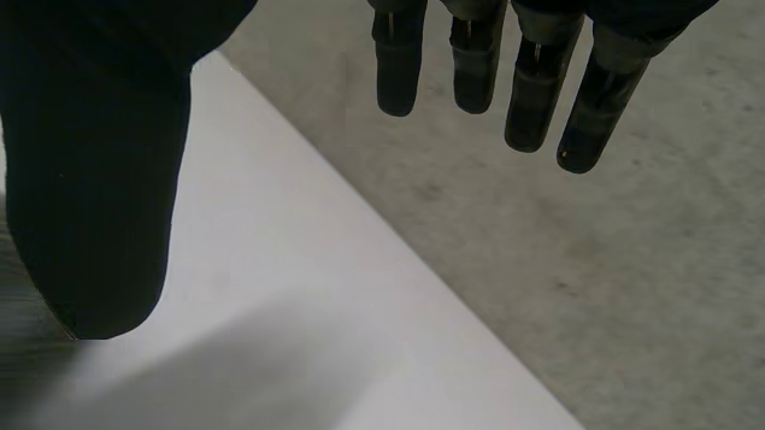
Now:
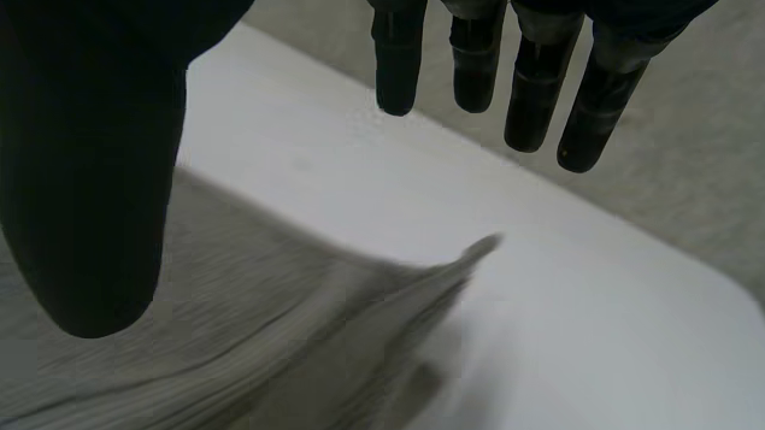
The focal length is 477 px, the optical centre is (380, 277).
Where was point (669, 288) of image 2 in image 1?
out of view
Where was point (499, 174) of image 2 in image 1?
[432, 301]
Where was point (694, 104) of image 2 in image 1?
[625, 294]
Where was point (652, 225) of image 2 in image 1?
[559, 389]
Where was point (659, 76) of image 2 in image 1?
[603, 259]
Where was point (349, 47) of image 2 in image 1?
[318, 115]
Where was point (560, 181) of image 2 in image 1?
[488, 320]
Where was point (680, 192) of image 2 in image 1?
[591, 367]
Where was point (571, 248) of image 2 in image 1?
[483, 410]
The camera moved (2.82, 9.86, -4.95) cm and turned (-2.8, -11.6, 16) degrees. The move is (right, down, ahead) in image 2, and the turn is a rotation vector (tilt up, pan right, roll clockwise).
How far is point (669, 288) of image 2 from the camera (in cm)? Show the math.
In image 1: out of view, so can't triangulate
Estimated depth: about 52.7 cm
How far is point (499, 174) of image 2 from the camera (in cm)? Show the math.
In image 1: (432, 301)
Lens distortion: small
Without the rotation = (432, 301) rotated by (2.8, 11.6, -16) degrees = (534, 249)
Disparity in y = 249 - 174 = 75 px
Pixels from centre = 249 - 277 = -28 px
Depth = (focal length * move down - pixels from centre * move ahead) / disparity = (477 * 9.86 - (-28) * (-4.95)) / 75 = (4703.22 - 138.6) / 75 = 4564.62 / 75 = 60.9 cm
